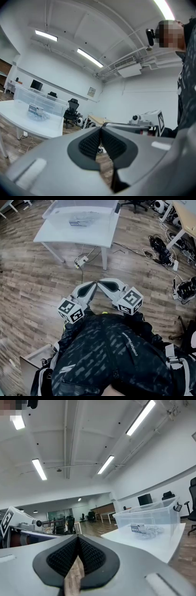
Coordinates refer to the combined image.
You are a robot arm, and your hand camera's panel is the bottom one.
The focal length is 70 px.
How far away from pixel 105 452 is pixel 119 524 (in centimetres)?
306.1

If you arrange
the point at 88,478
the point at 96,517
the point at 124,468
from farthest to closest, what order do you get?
the point at 96,517 → the point at 88,478 → the point at 124,468

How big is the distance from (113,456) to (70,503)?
424.1 cm

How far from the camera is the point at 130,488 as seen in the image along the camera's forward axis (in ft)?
12.373

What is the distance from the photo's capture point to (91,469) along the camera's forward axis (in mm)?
3984

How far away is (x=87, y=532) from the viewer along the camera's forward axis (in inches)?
138.37

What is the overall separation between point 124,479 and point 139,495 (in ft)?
3.902

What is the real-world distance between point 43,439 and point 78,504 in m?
4.610

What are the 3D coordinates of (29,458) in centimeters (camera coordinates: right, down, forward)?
(-252.0, -158.1, 170.9)

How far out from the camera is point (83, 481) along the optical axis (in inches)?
169.34

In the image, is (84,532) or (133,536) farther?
(84,532)

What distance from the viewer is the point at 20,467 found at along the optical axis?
174.7 cm

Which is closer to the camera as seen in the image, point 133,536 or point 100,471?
point 133,536

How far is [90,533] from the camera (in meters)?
3.269

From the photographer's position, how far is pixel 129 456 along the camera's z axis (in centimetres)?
309.4

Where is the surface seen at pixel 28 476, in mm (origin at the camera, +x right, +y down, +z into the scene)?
(-3507, -1194, 2507)

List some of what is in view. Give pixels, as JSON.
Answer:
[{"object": "bin", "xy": [149, 516]}]

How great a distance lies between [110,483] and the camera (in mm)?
5141
